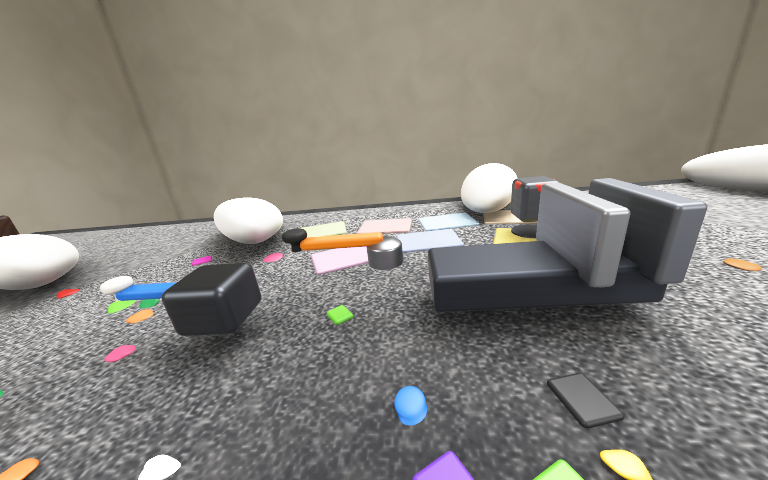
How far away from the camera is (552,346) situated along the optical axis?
217 mm

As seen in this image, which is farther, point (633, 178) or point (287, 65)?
point (633, 178)

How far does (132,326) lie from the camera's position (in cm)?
29.9

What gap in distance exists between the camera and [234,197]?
11.361 feet

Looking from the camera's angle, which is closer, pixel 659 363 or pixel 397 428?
pixel 397 428

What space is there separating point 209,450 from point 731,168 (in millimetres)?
816

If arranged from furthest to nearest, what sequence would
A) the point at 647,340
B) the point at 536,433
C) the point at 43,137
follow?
1. the point at 43,137
2. the point at 647,340
3. the point at 536,433

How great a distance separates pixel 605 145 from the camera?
2995 millimetres

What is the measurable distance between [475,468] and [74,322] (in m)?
0.43

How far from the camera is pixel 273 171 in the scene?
3.31 meters

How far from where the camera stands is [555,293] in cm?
22.7

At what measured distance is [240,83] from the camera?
9.800ft

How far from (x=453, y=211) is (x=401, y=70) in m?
2.82

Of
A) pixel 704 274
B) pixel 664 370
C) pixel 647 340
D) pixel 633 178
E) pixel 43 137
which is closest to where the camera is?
pixel 664 370

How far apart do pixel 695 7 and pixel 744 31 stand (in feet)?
1.71

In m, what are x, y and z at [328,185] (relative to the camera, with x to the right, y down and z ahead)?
(-0.649, -0.637, 3.336)

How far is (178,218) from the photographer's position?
11.721 feet

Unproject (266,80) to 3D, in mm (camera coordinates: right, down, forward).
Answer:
(-1220, -1656, 2961)

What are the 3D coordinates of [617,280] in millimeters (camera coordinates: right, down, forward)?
(180, 31, 220)

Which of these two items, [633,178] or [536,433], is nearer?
[536,433]

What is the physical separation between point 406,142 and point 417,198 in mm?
636

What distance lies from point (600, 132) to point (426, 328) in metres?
3.68

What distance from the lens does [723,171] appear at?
1.661 ft
